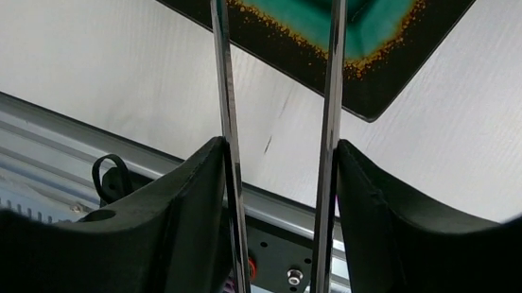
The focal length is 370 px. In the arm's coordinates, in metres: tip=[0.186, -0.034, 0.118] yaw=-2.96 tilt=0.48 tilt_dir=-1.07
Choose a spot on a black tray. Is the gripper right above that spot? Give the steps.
Black tray: pixel (399, 74)
Spot straight below the gripper: (307, 76)
Gap right in the picture ~ 0.056 m
Gap up in the picture ~ 0.005 m
Picture right, in the arm's axes = (cos(yaw), sin(yaw)) = (cos(-2.96), sin(-2.96)) = (-0.984, -0.181)
Picture up, in the arm's axes = (-sin(yaw), cos(yaw)) = (0.181, -0.984)
Move = gap right * picture right + gap up * picture up = 0.056 * (-0.984, -0.181) + 0.005 * (0.181, -0.984) = (-0.054, -0.015) m
New position = tip + move = (0.186, -0.034) + (-0.054, -0.015) = (0.132, -0.049) m
Length of the move = sqrt((-0.054)**2 + (-0.015)**2) = 0.056 m
Lined up (within 0.02 m)? 0.056 >= 0.02, so no
